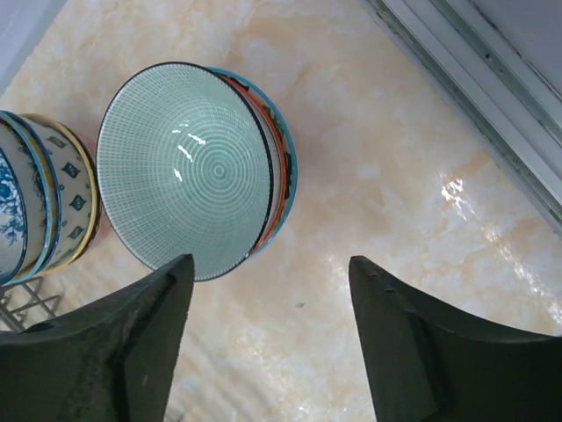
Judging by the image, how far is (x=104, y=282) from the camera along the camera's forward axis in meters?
0.332

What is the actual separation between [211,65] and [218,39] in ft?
0.067

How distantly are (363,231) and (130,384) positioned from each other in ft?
0.633

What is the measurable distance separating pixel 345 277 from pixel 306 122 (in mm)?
118

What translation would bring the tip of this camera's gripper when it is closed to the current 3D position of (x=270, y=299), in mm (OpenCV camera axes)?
(-5, 49, 129)

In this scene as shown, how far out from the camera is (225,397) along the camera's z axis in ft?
0.991

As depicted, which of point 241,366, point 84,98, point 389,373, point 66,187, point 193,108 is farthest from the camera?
point 84,98

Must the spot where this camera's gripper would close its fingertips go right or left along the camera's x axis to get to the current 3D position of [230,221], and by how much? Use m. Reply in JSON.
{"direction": "left", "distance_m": 0.027}

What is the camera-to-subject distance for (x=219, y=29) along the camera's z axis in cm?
26.7

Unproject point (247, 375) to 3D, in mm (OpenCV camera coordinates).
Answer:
(-29, 138, 293)

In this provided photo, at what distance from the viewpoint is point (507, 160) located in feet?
0.706

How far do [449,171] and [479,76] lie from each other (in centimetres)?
6.1

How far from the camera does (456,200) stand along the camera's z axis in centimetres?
22.7

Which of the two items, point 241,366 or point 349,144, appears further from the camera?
point 241,366

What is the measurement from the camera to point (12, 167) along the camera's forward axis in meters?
0.197

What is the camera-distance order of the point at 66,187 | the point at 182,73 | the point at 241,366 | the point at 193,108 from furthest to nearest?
the point at 241,366 → the point at 66,187 → the point at 193,108 → the point at 182,73

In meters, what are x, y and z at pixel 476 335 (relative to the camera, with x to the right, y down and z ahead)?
(0.037, 0.023, 0.065)

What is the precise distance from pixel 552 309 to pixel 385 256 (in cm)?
10.6

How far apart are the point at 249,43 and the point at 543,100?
0.655 feet

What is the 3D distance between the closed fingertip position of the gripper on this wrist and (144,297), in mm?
64

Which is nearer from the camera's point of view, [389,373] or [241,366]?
[389,373]

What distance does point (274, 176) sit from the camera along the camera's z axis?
165mm

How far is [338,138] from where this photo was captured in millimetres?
247

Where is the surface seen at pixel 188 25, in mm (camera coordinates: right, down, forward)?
(-75, -151, 275)

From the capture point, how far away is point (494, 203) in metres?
0.220

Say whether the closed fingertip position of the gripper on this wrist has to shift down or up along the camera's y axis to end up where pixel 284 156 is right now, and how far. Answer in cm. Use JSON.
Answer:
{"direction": "up", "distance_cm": 5.1}

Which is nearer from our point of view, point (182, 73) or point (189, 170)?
point (182, 73)
